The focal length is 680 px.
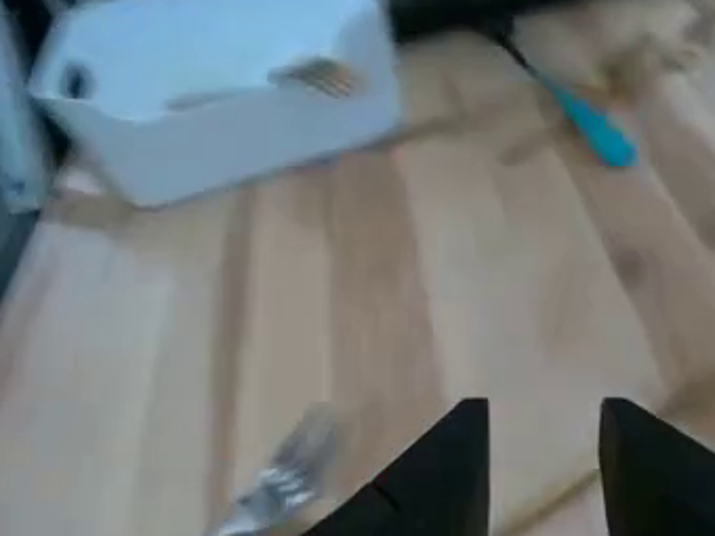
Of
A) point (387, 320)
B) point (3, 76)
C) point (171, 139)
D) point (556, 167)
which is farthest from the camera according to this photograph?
point (3, 76)

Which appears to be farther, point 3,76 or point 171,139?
point 3,76

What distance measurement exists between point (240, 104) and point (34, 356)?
171mm

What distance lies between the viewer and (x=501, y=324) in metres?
0.297

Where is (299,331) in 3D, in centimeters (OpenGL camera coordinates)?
(-2.6, -3.0, -33.3)

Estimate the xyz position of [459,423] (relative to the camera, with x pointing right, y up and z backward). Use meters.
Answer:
(0.014, -0.022, -0.093)

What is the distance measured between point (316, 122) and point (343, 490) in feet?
0.762

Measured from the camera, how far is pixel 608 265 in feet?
0.995

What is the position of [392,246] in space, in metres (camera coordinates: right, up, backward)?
(0.019, 0.011, -0.359)

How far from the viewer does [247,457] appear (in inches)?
11.31

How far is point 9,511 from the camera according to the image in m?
0.305

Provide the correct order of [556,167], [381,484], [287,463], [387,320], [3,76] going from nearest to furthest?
[381,484] → [287,463] → [387,320] → [556,167] → [3,76]

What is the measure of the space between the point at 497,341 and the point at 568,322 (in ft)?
0.106

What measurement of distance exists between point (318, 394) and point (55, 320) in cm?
17.2

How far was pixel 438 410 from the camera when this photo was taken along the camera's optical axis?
10.80 inches

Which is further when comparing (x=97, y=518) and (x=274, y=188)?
(x=274, y=188)

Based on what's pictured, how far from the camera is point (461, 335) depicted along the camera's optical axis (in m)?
0.300

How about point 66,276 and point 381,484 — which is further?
point 66,276

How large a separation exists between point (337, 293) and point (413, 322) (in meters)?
0.048

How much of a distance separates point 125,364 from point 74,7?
31.4cm

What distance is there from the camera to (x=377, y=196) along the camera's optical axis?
0.395 metres

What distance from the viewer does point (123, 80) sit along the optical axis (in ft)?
1.637

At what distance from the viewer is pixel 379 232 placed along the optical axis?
370 mm
